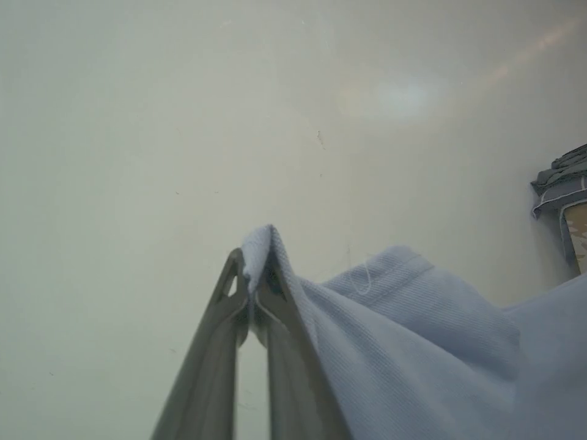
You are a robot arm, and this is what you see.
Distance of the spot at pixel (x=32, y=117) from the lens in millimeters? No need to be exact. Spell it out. Four hundred seventy millimetres
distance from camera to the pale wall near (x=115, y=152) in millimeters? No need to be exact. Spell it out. Five hundred twenty-seven millimetres
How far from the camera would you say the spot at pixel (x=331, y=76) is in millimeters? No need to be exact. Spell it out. Seven hundred sixty-one millimetres
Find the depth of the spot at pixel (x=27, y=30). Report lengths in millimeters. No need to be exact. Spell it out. Four hundred fifty-nine millimetres
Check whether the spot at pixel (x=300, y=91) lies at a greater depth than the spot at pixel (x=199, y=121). Yes
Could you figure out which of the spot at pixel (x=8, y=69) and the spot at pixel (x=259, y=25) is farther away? The spot at pixel (x=259, y=25)
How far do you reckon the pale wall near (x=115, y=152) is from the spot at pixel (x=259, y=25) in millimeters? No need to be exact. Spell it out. Four hundred forty-three millimetres
